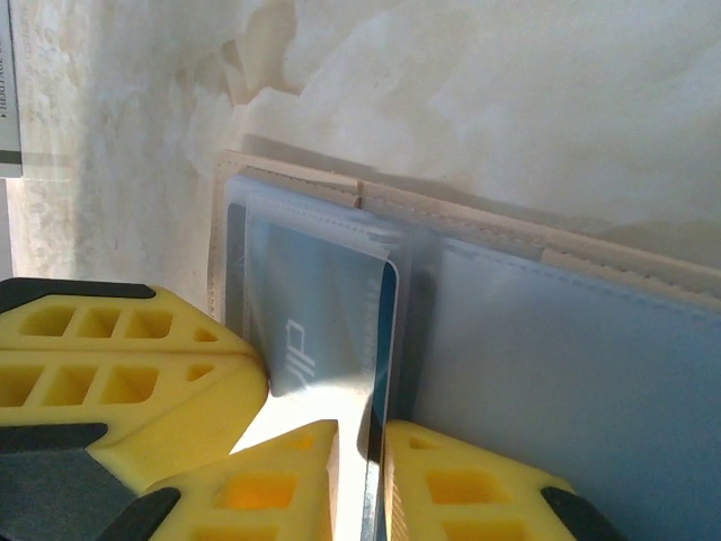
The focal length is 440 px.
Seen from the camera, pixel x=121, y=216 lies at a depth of 9.0 in.
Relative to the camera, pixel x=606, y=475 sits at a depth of 2.7 in.
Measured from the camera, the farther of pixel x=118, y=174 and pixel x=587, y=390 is pixel x=118, y=174.
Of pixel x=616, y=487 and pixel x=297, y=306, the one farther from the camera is pixel x=297, y=306.
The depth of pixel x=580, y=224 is 2.8 in.
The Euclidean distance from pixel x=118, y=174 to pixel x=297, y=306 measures 6.6 in.
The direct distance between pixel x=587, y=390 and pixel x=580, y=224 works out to 1.1 in.
